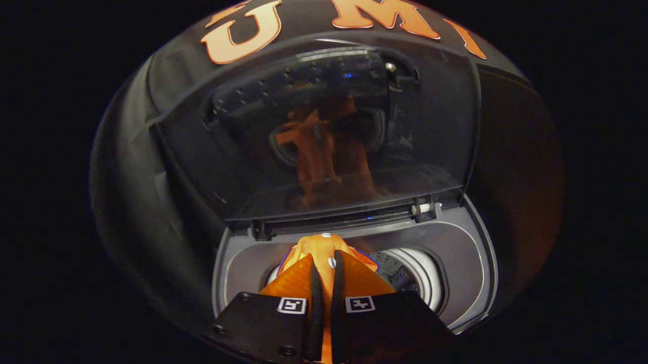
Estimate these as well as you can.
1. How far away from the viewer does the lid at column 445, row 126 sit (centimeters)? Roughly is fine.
12 centimeters
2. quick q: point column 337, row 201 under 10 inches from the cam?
yes
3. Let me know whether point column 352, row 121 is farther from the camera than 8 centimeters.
yes
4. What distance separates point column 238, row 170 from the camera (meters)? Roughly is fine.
0.16 meters
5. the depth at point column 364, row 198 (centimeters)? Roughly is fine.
17 centimeters
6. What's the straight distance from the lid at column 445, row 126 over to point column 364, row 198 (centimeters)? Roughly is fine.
12 centimeters
